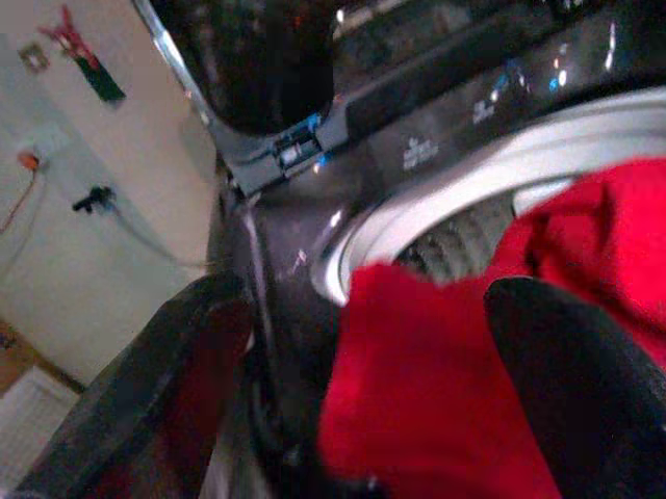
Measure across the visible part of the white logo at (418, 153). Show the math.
Real size ≈ 3.4 cm
Endpoints: (404, 153), (436, 153)
Apparent size = 436 − 404 = 32 px
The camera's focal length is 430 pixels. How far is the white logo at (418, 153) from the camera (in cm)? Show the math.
Depth = focal length × real size ÷ apparent size = 430 × 3.4 ÷ 32 = 45.7 cm
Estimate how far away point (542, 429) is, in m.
0.081
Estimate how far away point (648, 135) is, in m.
0.471
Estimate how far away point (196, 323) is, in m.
0.073
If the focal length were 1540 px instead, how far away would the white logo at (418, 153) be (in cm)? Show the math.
Depth = focal length × real size ÷ apparent size = 1540 × 3.4 ÷ 32 = 163.6 cm
